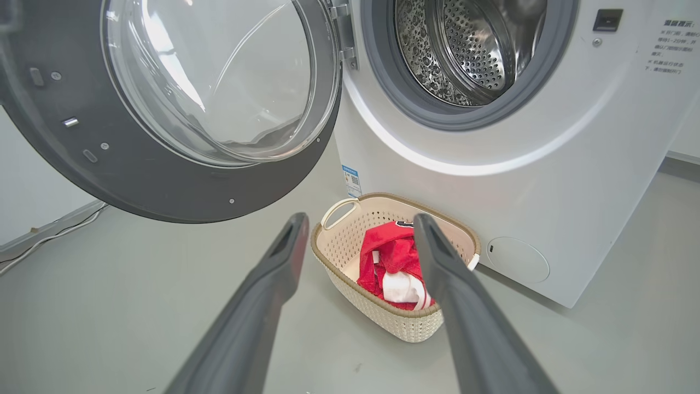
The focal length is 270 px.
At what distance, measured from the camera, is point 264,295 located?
7.6cm

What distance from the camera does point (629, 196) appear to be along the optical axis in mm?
312

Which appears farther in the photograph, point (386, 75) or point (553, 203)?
point (386, 75)

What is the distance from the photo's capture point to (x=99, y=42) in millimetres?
254

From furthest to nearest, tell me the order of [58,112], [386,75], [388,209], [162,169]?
[388,209], [386,75], [162,169], [58,112]

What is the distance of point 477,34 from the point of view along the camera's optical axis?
0.522 m

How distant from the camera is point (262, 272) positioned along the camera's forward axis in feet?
0.272

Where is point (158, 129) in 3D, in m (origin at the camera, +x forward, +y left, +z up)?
(0.316, 0.227, 0.105)

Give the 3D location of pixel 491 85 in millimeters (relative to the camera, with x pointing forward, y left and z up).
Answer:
(532, -289, 267)

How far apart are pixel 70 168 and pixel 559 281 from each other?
69.6 cm

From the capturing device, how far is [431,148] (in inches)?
19.99

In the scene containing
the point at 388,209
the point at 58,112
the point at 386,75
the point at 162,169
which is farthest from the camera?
the point at 388,209

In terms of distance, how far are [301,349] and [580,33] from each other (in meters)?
0.607

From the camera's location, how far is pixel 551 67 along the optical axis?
0.317 m

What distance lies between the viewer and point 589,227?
1.204ft

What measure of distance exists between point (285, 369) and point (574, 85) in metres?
0.600

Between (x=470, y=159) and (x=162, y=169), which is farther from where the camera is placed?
(x=470, y=159)

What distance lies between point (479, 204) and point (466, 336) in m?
0.470

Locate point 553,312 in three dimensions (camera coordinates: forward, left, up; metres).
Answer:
(0.470, -0.370, -0.170)

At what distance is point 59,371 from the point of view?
53.3 centimetres

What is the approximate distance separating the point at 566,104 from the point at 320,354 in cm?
53.4

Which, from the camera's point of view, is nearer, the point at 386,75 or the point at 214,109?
the point at 214,109

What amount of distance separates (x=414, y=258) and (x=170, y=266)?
0.670m
